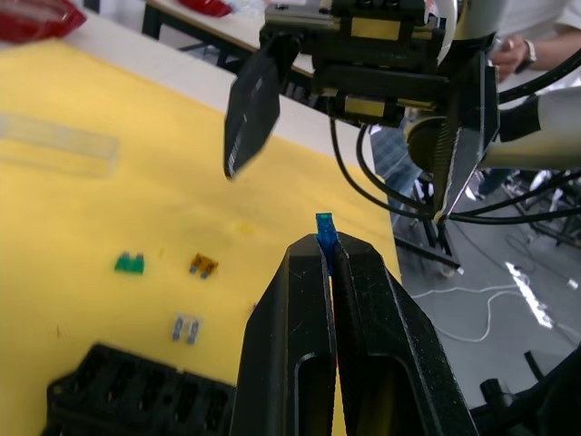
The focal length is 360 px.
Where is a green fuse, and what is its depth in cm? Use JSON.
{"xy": [128, 263], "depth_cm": 24.9}
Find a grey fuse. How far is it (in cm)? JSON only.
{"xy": [185, 327], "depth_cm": 22.9}
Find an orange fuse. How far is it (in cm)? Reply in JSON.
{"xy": [202, 265], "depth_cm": 27.2}
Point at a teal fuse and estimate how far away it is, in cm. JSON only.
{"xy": [326, 229], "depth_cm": 9.4}
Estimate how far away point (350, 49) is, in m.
0.147
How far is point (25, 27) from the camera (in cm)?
48.4
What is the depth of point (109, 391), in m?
0.160
